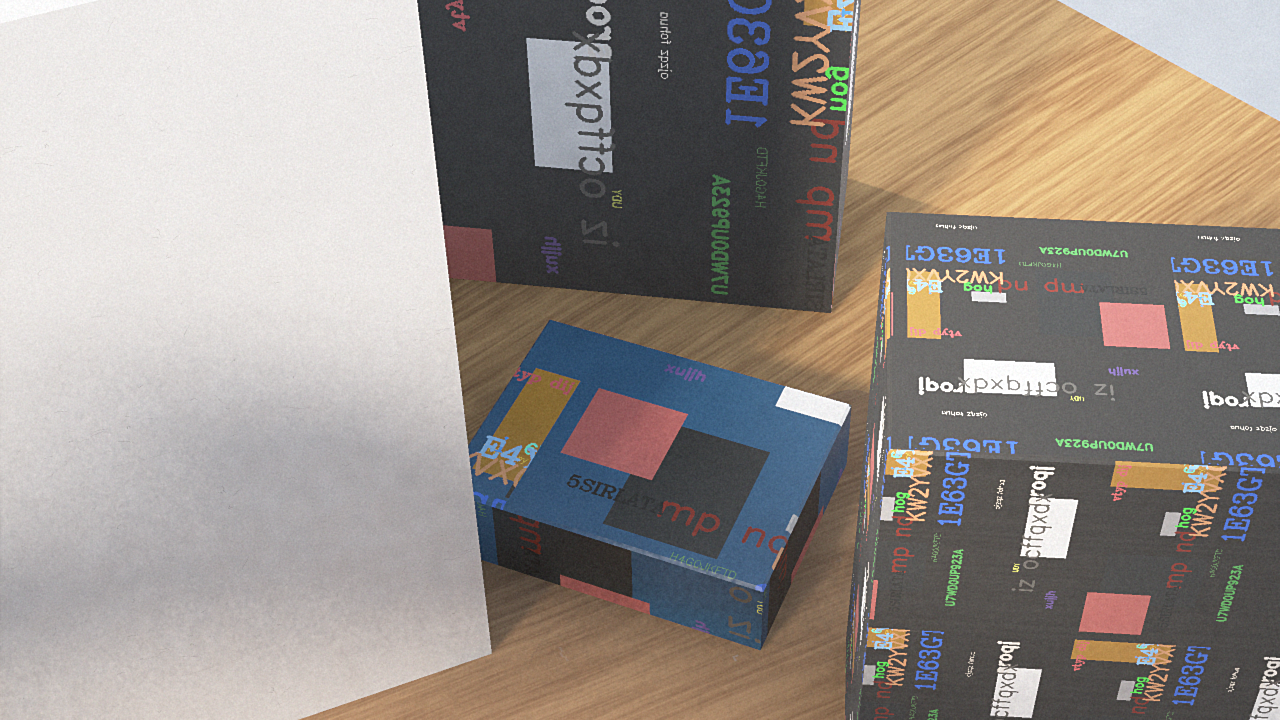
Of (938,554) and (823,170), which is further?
(823,170)

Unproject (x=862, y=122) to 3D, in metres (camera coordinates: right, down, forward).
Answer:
(0.075, -0.080, 0.671)

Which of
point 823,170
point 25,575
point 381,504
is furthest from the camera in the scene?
point 823,170

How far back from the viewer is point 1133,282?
395mm

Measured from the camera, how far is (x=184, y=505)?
0.436 metres

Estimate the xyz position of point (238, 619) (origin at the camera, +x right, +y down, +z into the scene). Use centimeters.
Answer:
(-9.5, 6.1, 46.8)

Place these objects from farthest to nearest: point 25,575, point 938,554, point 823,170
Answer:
point 823,170
point 25,575
point 938,554

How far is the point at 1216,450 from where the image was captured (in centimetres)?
36.3

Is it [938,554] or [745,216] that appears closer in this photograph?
[938,554]

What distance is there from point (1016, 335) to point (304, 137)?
0.143 metres

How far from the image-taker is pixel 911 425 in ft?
1.210

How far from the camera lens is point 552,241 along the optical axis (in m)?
0.600

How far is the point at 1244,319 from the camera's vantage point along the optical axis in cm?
38.7

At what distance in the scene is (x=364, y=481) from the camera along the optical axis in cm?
45.4

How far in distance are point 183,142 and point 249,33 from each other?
0.026 metres

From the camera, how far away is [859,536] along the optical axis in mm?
466

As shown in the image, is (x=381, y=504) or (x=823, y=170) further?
(x=823, y=170)

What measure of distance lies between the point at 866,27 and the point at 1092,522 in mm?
367

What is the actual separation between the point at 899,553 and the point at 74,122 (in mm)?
175

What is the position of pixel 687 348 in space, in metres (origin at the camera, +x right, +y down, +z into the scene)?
(0.014, -0.003, 0.595)

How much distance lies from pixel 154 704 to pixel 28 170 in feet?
0.537

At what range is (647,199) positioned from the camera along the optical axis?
583 mm

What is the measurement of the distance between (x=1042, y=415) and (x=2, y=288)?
0.652ft
